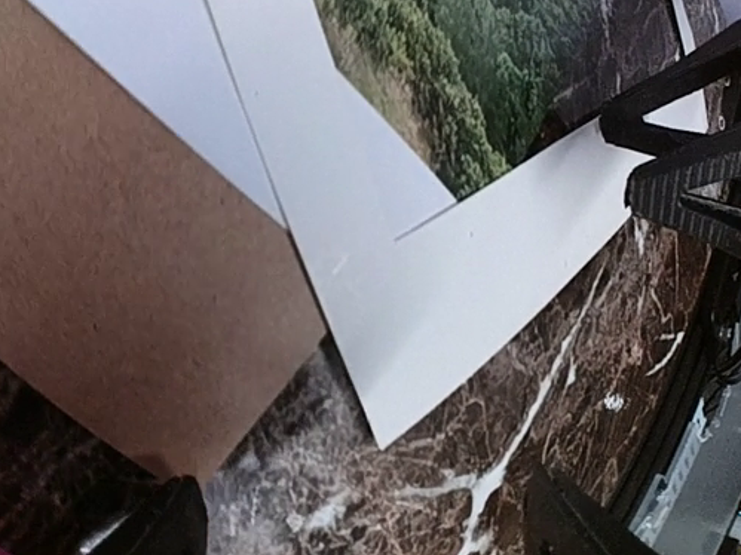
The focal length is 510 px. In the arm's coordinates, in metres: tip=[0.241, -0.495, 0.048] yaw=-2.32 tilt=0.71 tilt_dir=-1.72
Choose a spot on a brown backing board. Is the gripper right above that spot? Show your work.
Brown backing board: pixel (131, 284)
Spot straight below the gripper: (293, 449)
Offset right in the picture ~ -0.035 m
Offset up in the picture ~ 0.045 m
Picture right, in the arm's axes = (cos(yaw), sin(yaw)) = (cos(-2.32), sin(-2.32)) = (-0.681, -0.732)
Picture up, in the arm's axes = (-sin(yaw), cos(yaw)) = (0.732, -0.681)
Move = offset right * picture right + offset up * picture up = -0.035 * (-0.681, -0.732) + 0.045 * (0.732, -0.681) = (0.057, -0.005) m
New position = tip + move = (0.241, -0.495) + (0.057, -0.005) = (0.298, -0.500) m
Distance to move = sqrt(0.057**2 + (-0.005)**2) = 0.057 m
Lined up (within 0.02 m)? 0.057 >= 0.02, so no
